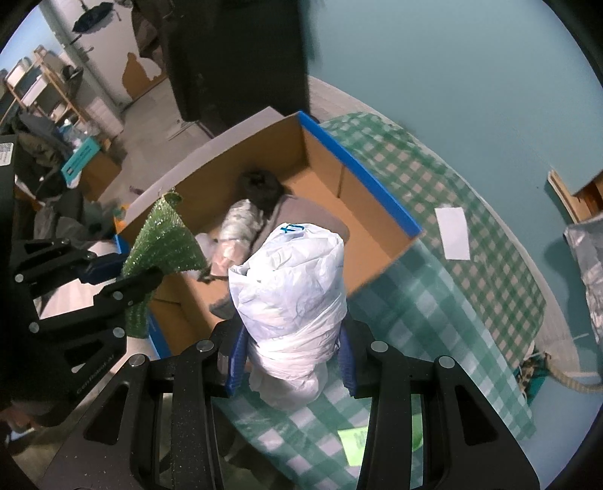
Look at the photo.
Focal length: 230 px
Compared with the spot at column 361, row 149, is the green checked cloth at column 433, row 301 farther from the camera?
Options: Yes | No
No

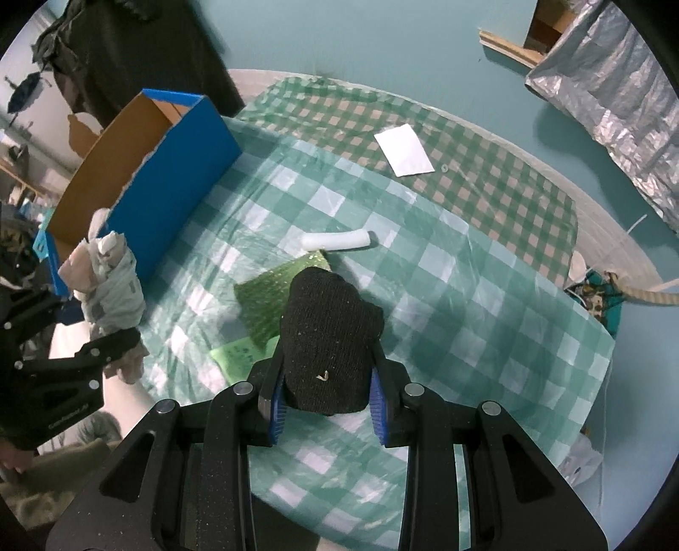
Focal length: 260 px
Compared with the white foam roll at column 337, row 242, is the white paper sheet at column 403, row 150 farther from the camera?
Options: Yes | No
Yes

